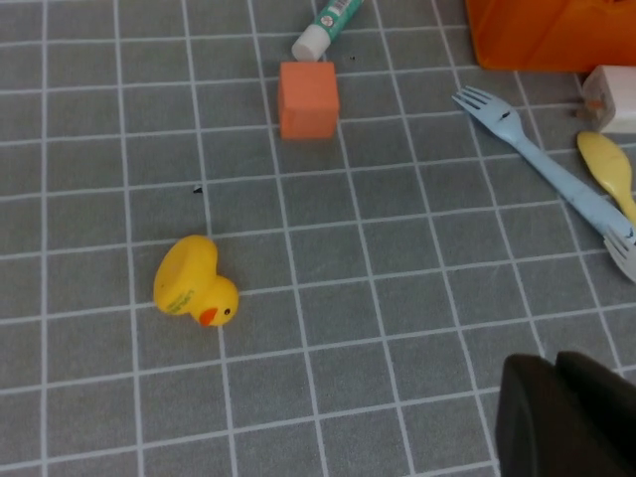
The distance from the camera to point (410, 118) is 0.442 m.
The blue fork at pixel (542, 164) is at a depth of 0.430 m.
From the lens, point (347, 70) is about 0.453 m away.
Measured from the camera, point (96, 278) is 0.368 m away.
